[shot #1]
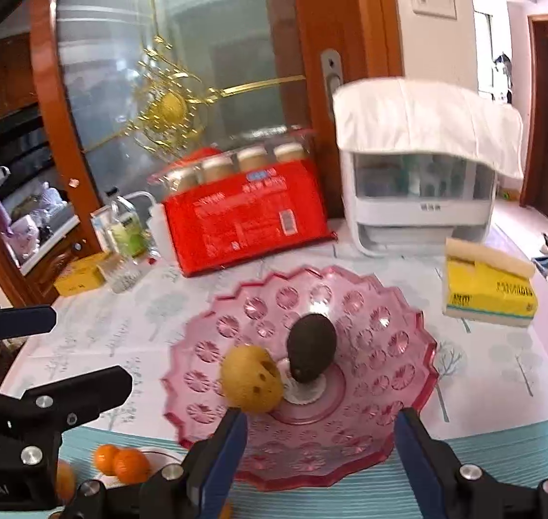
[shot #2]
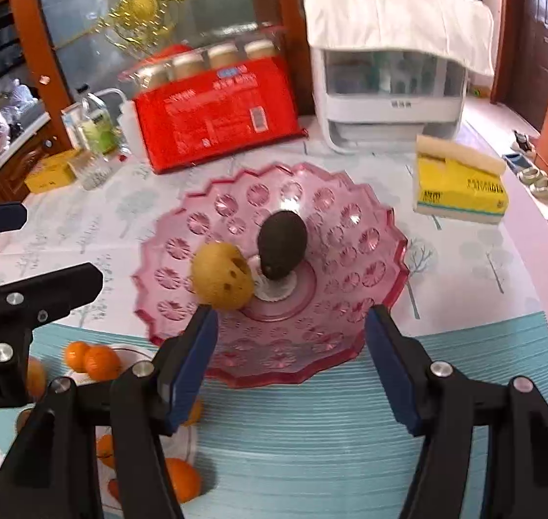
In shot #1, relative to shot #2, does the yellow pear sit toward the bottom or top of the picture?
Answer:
bottom
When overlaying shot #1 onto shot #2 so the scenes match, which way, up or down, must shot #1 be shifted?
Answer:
up
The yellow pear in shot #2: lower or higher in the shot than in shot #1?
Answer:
higher
